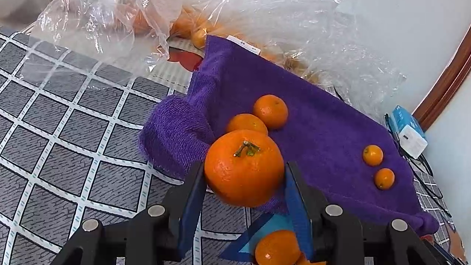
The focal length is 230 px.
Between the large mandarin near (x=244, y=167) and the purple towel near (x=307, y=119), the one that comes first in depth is the large mandarin.
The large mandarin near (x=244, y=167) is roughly 3.9 centimeters across.
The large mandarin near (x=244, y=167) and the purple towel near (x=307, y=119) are 24.0 centimeters apart.
